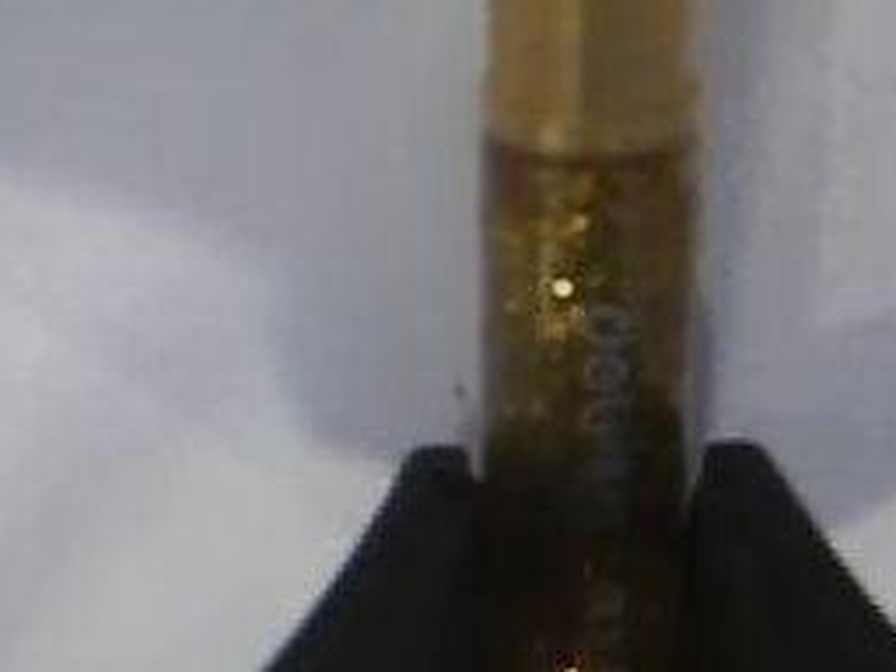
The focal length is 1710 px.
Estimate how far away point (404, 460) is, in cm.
12.4
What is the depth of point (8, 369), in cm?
12.2
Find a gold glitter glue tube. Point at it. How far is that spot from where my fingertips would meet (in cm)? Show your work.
Where the fingertips would meet: at (576, 498), depth ≈ 12.1 cm
Gold glitter glue tube: at (586, 166), depth ≈ 10.4 cm
Forward = object depth − fingertip depth = 10.4 − 12.1 = -1.7 cm
Right of the fingertips ≈ 0.1 cm
Down from the fingertips ≈ -2.4 cm
Straight-line distance = √(forward² + right² + down²) = √((-1.7)² + 0.1² + (-2.4)²) = 2.9 cm
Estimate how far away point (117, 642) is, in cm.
13.0
